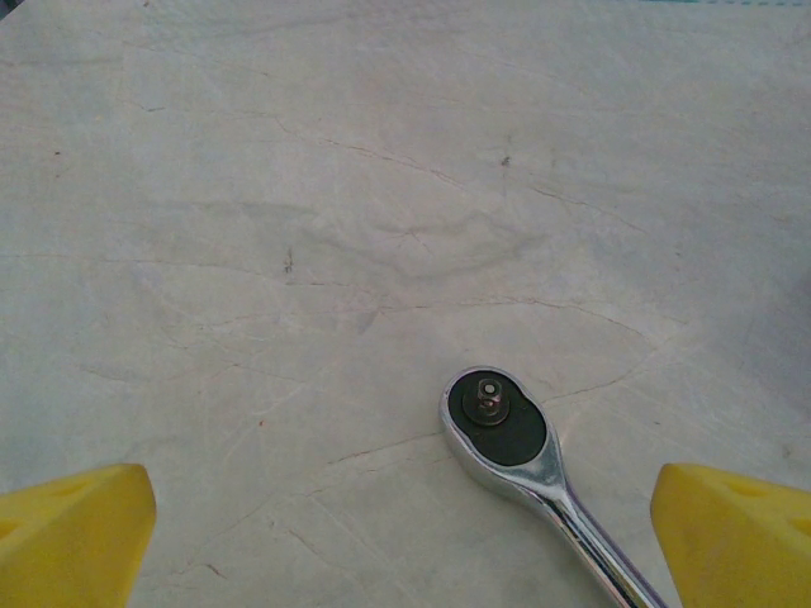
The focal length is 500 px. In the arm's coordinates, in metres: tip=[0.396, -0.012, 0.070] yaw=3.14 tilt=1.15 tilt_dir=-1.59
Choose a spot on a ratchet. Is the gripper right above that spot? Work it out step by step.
Ratchet: pixel (502, 437)
Where the gripper would land: (396, 560)
Error right in the picture ≈ 0.030 m
Error up in the picture ≈ 0.028 m
Picture right, in the arm's axes = (cos(yaw), sin(yaw)) = (cos(3.14), sin(3.14)) = (-1.000, 0.002)
Picture up, in the arm's axes = (-sin(yaw), cos(yaw)) = (-0.002, -1.000)
Move = error right × picture right + error up × picture up = 0.030 × (-1.000, 0.002) + 0.028 × (-0.002, -1.000) = (-0.030, -0.028) m
New position = tip + move = (0.396, -0.012) + (-0.030, -0.028) = (0.366, -0.040) m
Length of the move = √((-0.030)² + (-0.028)²) = 0.041 m
Lined up (within 0.02 m)? 0.041 ≥ 0.02, so no
